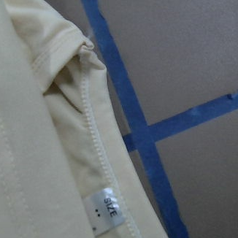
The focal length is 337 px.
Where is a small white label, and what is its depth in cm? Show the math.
Pixel: (104, 211)
Opposite edges: (97, 193), (110, 229)
Span in the image = √((110 - 97)² + (229 - 193)²) = 38 px
Physical span ≈ 2.0 cm
Distance from the camera = focal length × physical span / span in the image = 337 × 2.0 / 38 = 17.7 cm
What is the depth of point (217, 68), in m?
0.189
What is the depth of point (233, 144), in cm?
17.9
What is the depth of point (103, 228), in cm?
17.5
